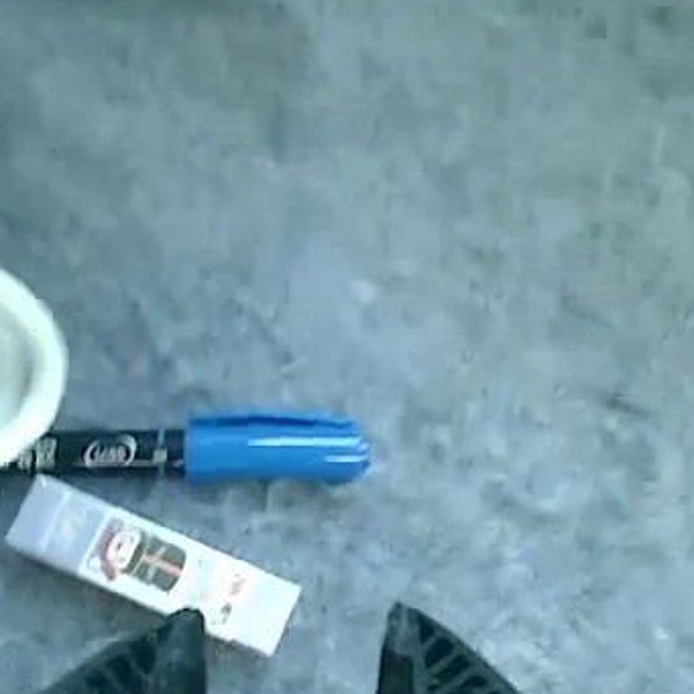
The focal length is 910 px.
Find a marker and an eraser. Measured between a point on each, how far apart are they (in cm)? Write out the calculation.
Marker: pixel (190, 452), depth ≈ 20.4 cm
Eraser: pixel (151, 568), depth ≈ 19.3 cm
Difference in the image plane ≈ 2.6 cm
Depth difference = 20.4 − 19.3 = 1.1 cm
Distance = √(difference in the image plane² + depth difference²) = √(2.6² + 1.1²) = 2.8 cm
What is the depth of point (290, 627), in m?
0.204
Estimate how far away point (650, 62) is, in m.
0.243
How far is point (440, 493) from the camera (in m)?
0.213
